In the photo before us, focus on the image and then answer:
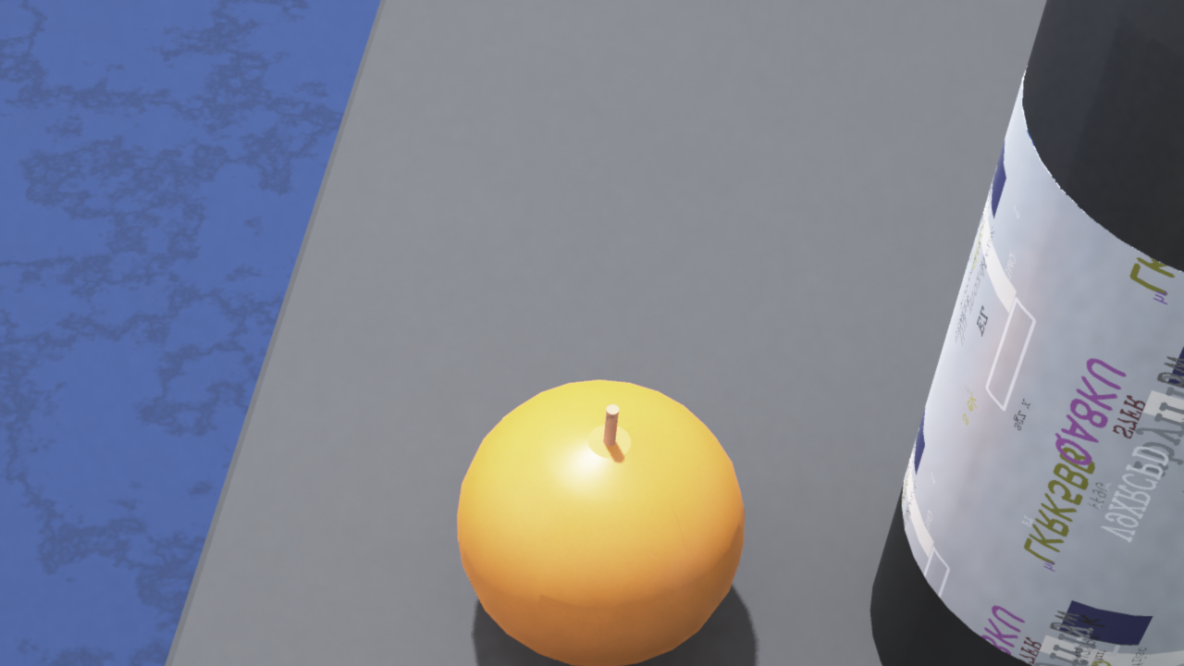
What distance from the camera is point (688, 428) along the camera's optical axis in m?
0.392

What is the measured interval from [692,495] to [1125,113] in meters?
0.133

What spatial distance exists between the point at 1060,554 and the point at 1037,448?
2.5cm

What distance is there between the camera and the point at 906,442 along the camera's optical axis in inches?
18.06

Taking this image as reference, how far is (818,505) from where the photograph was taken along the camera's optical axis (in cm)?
44.5

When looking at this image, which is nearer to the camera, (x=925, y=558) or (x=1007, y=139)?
(x=1007, y=139)

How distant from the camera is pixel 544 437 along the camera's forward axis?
385mm

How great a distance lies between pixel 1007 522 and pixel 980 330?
3.8cm

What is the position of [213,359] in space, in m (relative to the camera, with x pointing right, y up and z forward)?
(-0.250, -0.017, 1.265)

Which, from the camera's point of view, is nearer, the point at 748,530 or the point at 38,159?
the point at 748,530

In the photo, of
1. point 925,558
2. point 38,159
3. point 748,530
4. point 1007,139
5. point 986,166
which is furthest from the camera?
point 38,159

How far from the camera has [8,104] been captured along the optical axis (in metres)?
1.416

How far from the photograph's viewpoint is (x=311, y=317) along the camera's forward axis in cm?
47.4

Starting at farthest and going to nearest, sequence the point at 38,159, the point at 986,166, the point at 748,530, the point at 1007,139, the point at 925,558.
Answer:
the point at 38,159
the point at 986,166
the point at 748,530
the point at 925,558
the point at 1007,139

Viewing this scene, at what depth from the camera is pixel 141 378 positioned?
1.251m

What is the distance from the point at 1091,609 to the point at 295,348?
0.205 metres

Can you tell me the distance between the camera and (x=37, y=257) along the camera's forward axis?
131.6 centimetres

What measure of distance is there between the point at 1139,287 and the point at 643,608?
0.126 meters

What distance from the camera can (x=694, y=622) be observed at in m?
0.391

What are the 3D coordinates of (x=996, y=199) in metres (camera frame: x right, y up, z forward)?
(0.069, 0.023, 0.328)

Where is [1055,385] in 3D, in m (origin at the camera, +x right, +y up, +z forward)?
(0.078, -0.009, 0.322)

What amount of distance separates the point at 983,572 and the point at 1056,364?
0.197 feet
